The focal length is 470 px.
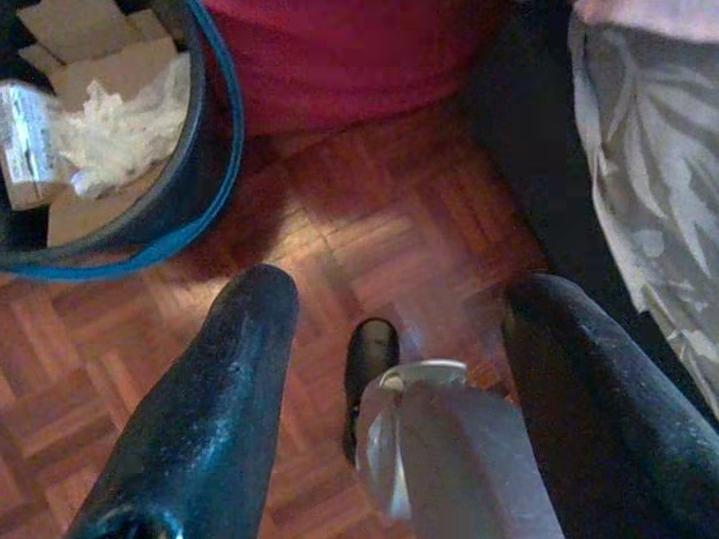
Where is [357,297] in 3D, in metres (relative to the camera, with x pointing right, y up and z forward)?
(-0.004, -0.039, 0.641)

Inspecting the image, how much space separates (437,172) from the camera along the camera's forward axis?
0.651 metres

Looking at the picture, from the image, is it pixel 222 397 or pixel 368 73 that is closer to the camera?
pixel 222 397

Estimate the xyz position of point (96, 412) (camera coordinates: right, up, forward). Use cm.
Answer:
(-36.0, -19.5, 63.0)

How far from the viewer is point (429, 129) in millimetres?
654

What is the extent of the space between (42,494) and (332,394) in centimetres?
41.1

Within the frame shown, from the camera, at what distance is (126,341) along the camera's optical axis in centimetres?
63.6

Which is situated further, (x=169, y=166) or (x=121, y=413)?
(x=121, y=413)

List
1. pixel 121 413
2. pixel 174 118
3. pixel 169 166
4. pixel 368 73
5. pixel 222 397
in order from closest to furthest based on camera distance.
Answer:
pixel 222 397, pixel 169 166, pixel 174 118, pixel 368 73, pixel 121 413

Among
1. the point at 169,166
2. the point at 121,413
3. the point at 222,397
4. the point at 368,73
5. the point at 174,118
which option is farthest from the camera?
the point at 121,413

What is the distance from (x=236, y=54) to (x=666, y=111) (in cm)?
37.1

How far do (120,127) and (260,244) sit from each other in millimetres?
223

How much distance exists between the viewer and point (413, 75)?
1.866 ft

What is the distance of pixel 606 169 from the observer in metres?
0.411

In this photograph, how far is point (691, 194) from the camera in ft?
1.153

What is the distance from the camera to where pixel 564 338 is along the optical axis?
75 mm

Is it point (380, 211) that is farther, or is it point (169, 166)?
point (380, 211)

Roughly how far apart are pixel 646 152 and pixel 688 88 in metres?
0.063

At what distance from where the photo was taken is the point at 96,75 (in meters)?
0.493

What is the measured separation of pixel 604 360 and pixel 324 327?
1.930ft

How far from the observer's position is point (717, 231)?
350 mm

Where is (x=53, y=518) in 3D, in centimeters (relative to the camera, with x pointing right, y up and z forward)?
(-41.0, -33.4, 61.9)

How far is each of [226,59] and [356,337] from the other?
376 mm
